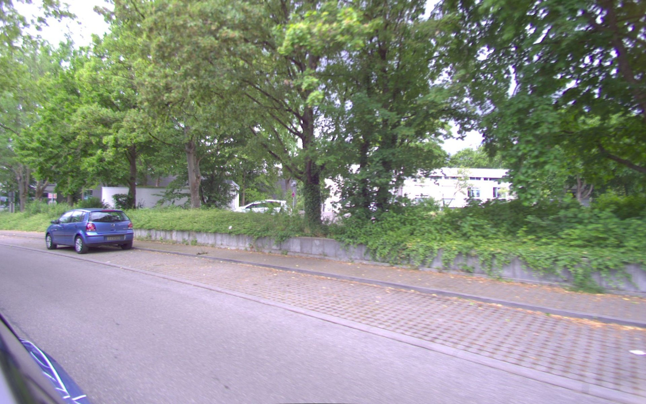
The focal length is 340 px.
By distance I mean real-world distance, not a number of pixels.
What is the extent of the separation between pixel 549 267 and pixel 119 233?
39.9ft

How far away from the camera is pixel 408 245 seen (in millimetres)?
7311

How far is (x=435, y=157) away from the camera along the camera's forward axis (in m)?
7.98

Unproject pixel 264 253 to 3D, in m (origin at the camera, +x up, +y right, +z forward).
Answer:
(-1.55, -1.62, 10.18)

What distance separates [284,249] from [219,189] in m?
15.3

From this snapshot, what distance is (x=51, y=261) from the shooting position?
10217 millimetres

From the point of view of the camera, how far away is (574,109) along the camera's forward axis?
9.80 metres

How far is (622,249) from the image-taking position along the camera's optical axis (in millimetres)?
5225

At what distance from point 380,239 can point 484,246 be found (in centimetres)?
224

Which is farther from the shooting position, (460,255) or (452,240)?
(452,240)

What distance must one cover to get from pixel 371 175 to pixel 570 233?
3.81 metres

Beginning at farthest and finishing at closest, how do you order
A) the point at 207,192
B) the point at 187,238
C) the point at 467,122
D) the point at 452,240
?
the point at 207,192
the point at 187,238
the point at 467,122
the point at 452,240

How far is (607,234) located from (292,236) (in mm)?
6848

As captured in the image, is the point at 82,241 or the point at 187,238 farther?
the point at 187,238

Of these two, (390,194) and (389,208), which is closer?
(390,194)

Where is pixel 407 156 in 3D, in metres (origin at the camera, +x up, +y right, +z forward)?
(1.02, 2.12, 7.96)

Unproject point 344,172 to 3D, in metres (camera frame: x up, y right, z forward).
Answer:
(0.75, 0.70, 9.02)

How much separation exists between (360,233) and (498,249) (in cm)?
309

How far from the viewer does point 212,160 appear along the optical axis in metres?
23.0

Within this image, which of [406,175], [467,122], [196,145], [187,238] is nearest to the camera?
[406,175]

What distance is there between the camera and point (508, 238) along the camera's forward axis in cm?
662

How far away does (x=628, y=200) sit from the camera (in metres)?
10.7

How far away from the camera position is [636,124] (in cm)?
869
